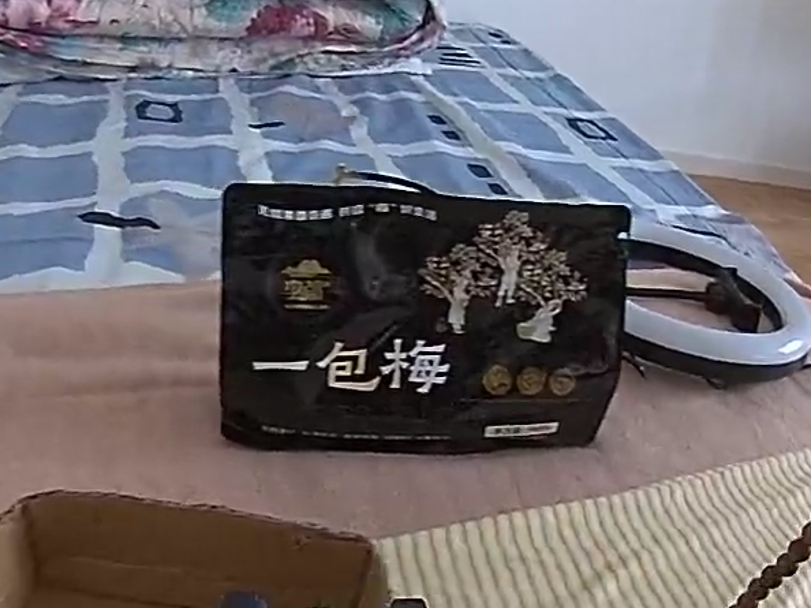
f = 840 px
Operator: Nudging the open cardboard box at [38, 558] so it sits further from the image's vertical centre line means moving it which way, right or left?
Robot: left
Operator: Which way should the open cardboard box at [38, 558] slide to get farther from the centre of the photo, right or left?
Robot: left
